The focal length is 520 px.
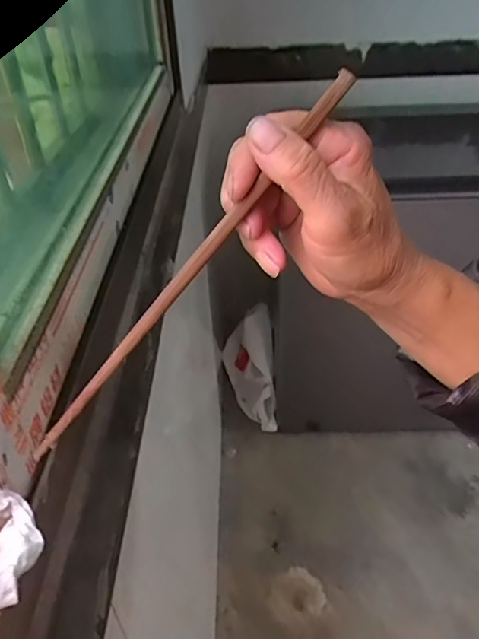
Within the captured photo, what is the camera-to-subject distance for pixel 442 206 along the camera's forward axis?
3.455 feet

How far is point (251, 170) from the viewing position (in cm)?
23.3

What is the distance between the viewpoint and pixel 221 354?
5.563 ft

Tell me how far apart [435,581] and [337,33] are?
1.456m

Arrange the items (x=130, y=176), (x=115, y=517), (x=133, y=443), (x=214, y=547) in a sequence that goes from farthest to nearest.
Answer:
(x=214, y=547), (x=130, y=176), (x=133, y=443), (x=115, y=517)

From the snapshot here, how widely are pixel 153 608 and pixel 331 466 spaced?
23.39 inches

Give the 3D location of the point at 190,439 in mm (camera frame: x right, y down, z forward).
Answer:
(-123, 301, 1306)

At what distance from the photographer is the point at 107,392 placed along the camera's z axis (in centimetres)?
40.2

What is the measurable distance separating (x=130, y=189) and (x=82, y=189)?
8.3 centimetres

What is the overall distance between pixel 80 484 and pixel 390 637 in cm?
104.8

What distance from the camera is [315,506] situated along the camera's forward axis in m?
1.377

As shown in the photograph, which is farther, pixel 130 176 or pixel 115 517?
pixel 130 176

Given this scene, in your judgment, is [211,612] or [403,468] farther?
[403,468]

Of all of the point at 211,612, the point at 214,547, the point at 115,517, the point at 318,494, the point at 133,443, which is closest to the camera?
the point at 115,517

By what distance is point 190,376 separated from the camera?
1327mm

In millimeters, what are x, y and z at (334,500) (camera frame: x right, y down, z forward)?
(254, 484, 1393)

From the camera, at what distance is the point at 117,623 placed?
3.418 ft

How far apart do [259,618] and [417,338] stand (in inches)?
42.72

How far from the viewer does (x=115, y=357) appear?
25.2 centimetres

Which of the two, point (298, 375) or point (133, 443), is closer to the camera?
point (133, 443)

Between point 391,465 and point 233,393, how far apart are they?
516mm

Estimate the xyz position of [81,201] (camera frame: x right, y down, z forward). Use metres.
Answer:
(-0.141, -0.105, 0.463)

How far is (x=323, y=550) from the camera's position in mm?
1281
